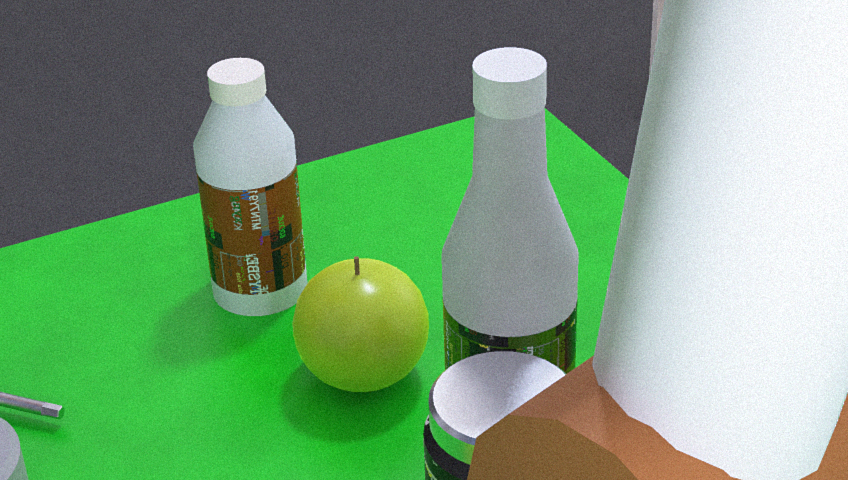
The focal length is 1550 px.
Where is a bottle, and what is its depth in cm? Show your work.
Location: (249, 194)
Endpoints: (232, 58), (265, 314)
Apparent size = √((265 − 232)² + (314 − 58)²) = 258 px
Physical size ≈ 14.7 cm
Distance from the camera = focal length × physical size ÷ apparent size = 1550 × 14.7 ÷ 258 = 88.3 cm
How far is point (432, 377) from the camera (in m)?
0.829
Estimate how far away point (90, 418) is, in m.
0.810
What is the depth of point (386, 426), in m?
0.797
